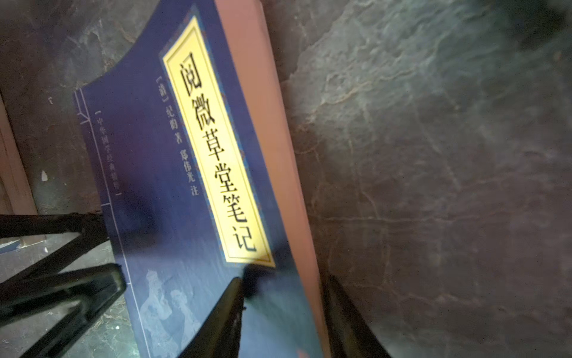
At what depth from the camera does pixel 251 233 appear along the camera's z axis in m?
0.090

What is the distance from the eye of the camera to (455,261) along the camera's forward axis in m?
0.080

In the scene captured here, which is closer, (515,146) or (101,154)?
(515,146)

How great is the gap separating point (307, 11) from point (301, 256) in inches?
3.86

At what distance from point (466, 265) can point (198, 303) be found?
13.0cm

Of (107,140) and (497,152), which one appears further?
(107,140)

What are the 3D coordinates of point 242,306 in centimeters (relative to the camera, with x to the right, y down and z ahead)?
(-1.9, 5.8, 9.7)

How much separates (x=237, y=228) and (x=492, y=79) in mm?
111

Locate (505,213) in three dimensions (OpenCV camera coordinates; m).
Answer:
(0.081, 0.012, 0.073)

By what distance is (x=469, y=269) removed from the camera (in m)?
0.078

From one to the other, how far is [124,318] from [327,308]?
0.168m

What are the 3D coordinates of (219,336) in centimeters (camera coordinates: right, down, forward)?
(-2.0, 4.8, 6.5)

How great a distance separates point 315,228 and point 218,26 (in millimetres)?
87

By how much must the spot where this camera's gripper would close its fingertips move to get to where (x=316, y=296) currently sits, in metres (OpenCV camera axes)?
(0.014, -0.003, -0.009)

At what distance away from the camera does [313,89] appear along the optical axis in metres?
0.090

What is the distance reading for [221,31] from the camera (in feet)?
0.239

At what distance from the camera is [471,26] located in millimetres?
70

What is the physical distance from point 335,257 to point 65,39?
0.228 m

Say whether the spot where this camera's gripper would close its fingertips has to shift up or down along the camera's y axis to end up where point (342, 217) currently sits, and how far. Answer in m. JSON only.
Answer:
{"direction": "up", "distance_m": 0.033}

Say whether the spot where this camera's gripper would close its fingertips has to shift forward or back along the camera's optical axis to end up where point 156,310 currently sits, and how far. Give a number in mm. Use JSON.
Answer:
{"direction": "forward", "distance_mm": 38}

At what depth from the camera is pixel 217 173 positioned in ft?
0.299

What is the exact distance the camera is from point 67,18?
14.1cm

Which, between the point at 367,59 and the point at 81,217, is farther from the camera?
the point at 81,217

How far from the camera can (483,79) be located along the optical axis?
7.1cm

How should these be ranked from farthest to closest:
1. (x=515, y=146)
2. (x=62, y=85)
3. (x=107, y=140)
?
(x=62, y=85) → (x=107, y=140) → (x=515, y=146)

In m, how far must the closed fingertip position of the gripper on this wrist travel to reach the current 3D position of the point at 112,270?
0.084

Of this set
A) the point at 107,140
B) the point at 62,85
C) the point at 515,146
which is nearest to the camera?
the point at 515,146
